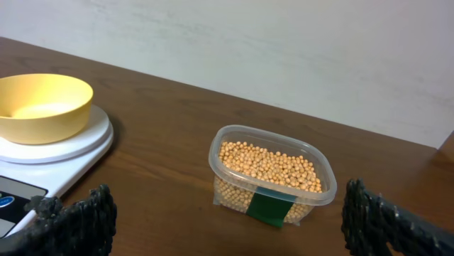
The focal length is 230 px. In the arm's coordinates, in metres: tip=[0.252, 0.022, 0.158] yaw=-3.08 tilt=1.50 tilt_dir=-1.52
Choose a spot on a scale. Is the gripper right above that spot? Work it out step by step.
Scale: at (41, 168)
Where the gripper would land: below the image
Error right in the image ≈ -0.195 m
Error up in the image ≈ 0.144 m
Image right, in the arm's axes = (cos(yaw), sin(yaw)) = (cos(-3.08), sin(-3.08)) = (-0.998, -0.062)
Image up, in the arm's axes = (-sin(yaw), cos(yaw)) = (0.062, -0.998)
Move = error right × image right + error up × image up = -0.195 × (-0.998, -0.062) + 0.144 × (0.062, -0.998) = (0.204, -0.132) m
Target = tip + move = (0.252, 0.022) + (0.204, -0.132) = (0.456, -0.110) m
Length of the move = √(0.204² + (-0.132)²) = 0.243 m
Lined up (within 0.02 m)? 0.243 ≥ 0.02, so no
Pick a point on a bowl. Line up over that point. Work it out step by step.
Bowl: at (45, 99)
Where the gripper would land: below the image
Error right in the image ≈ -0.246 m
Error up in the image ≈ 0.237 m
Image right, in the arm's axes = (cos(yaw), sin(yaw)) = (cos(-3.08), sin(-3.08)) = (-0.998, -0.062)
Image up, in the arm's axes = (-sin(yaw), cos(yaw)) = (0.062, -0.998)
Move = error right × image right + error up × image up = -0.246 × (-0.998, -0.062) + 0.237 × (0.062, -0.998) = (0.260, -0.221) m
Target = tip + move = (0.252, 0.022) + (0.260, -0.221) = (0.512, -0.199) m
Length of the move = √(0.260² + (-0.221)²) = 0.341 m
Lined up before moving (within 0.02 m)? 0.341 ≥ 0.02, so no
